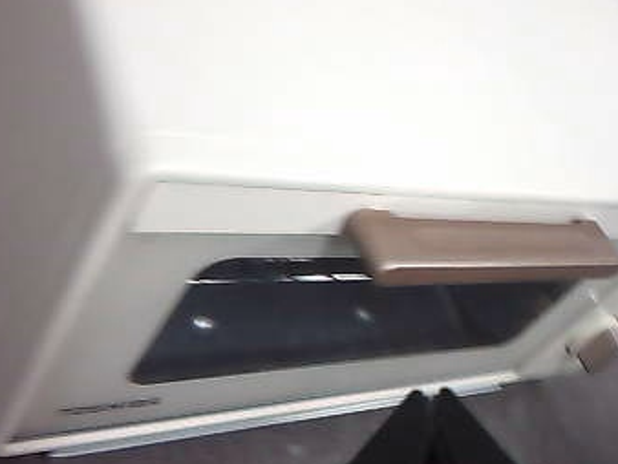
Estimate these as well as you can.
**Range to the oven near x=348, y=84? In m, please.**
0.312 meters

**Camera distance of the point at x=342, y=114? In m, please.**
0.298 meters

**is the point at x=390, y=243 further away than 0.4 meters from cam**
No

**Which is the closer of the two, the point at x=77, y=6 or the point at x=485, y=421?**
The point at x=77, y=6

